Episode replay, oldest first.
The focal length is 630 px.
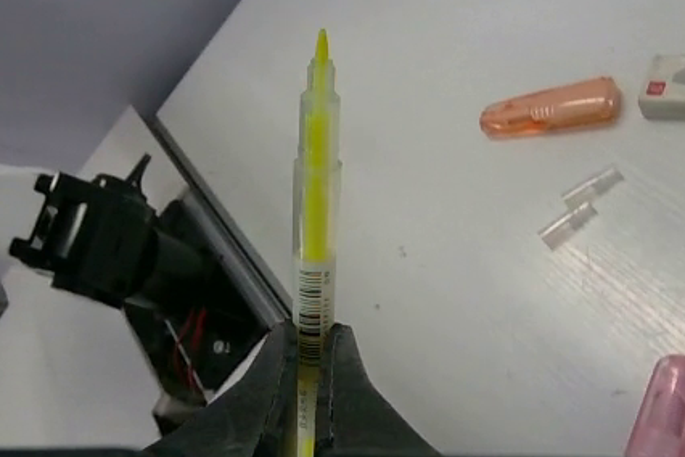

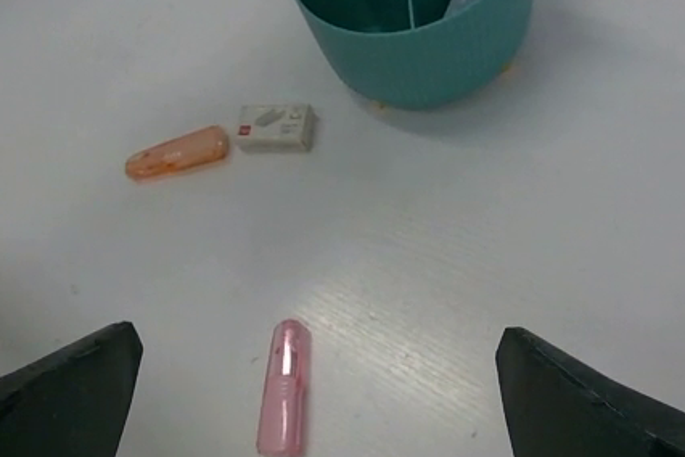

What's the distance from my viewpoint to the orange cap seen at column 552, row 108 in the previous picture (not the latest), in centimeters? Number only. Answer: 37.7
